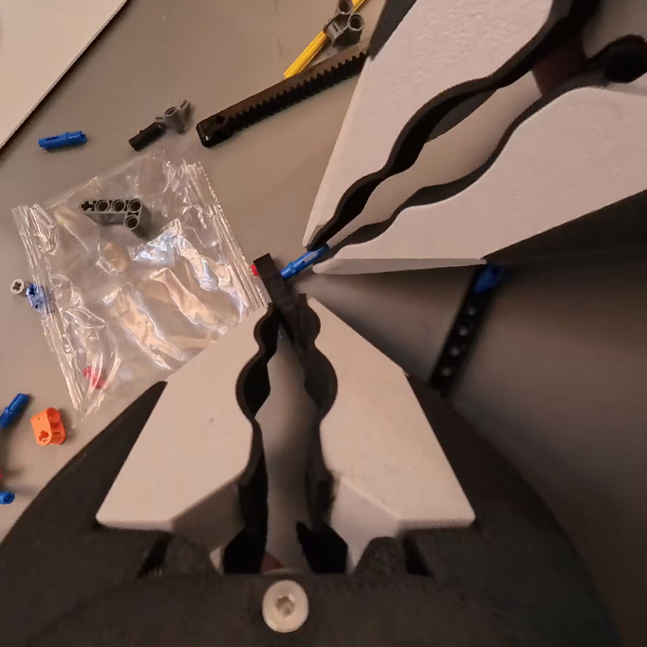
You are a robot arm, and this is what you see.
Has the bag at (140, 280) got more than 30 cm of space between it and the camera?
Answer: No.
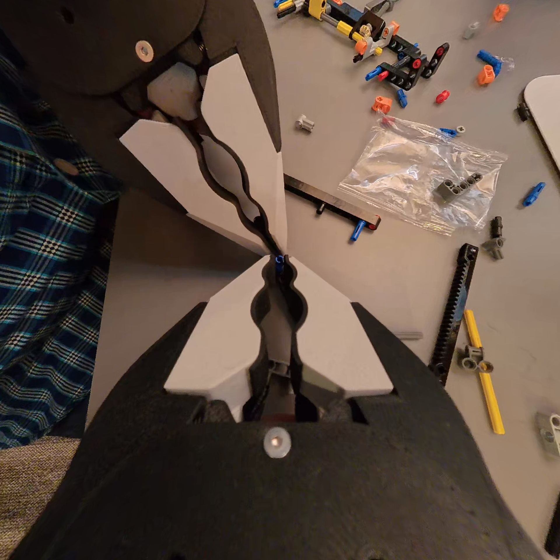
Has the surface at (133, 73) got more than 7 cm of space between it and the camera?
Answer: Yes.
